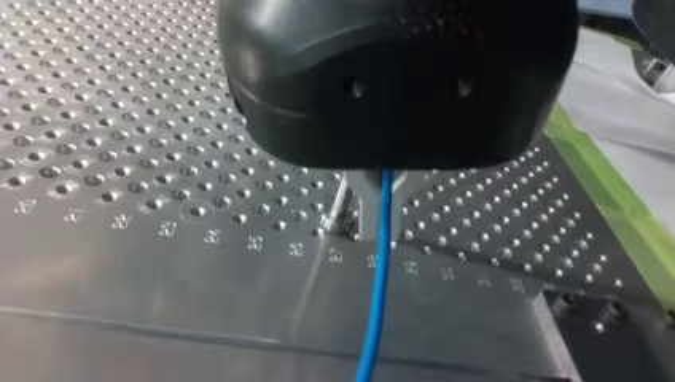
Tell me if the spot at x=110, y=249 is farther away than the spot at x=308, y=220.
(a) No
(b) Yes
(a) No
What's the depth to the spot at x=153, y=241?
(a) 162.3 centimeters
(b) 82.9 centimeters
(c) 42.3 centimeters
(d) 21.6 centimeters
(d) 21.6 centimeters
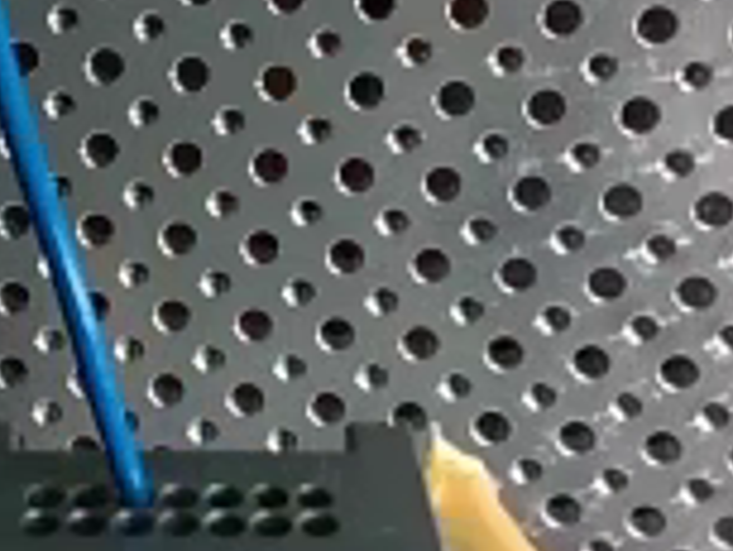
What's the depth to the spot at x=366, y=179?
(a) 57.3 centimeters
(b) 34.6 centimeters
(b) 34.6 centimeters
